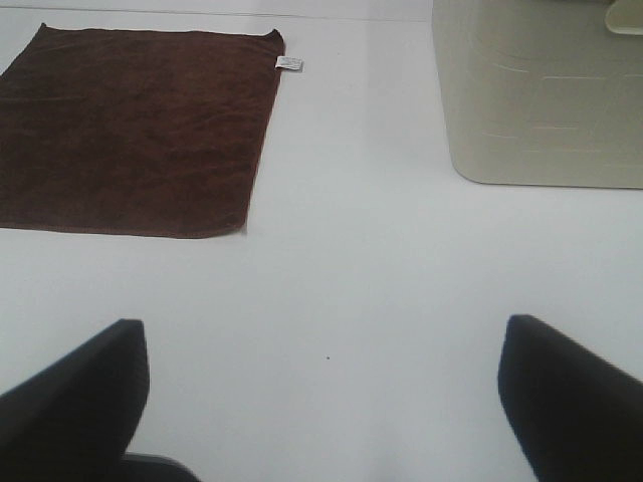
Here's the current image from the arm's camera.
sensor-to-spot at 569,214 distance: 0.408 m
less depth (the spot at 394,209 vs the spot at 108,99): The spot at 394,209
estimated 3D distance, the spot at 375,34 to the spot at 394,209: 0.257 m
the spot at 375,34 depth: 0.569 m
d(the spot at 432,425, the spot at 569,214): 0.211 m
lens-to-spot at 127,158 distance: 0.436 m
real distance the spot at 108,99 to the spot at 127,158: 0.086 m
